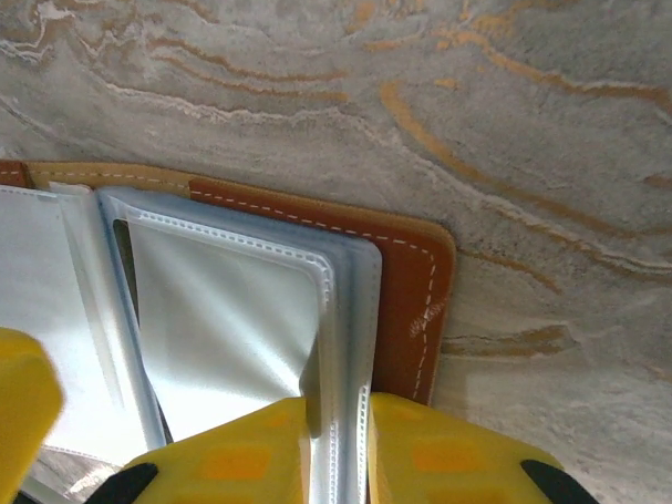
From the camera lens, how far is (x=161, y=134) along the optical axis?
0.309 ft

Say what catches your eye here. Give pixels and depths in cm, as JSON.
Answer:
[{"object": "leather", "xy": [405, 301], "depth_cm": 7.9}]

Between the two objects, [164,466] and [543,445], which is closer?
[164,466]

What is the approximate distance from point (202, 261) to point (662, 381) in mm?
85

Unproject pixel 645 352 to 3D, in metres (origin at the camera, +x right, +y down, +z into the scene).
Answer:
(0.049, 0.016, 0.068)

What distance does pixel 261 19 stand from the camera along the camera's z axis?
0.236ft

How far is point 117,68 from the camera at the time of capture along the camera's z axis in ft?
0.299

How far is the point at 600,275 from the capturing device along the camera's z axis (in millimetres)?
66

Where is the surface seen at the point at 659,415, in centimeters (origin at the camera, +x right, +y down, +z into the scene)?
(5.4, 2.7, 7.2)

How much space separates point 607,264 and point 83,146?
117 millimetres

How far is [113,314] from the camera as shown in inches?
4.39

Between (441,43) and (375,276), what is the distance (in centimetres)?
3.8

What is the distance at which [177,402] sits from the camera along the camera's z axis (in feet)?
0.385

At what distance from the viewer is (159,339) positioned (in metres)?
0.108

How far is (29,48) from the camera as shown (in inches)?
3.96

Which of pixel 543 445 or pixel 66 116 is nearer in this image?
pixel 543 445

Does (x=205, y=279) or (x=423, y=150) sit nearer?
(x=423, y=150)

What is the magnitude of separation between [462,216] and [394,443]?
38 millimetres
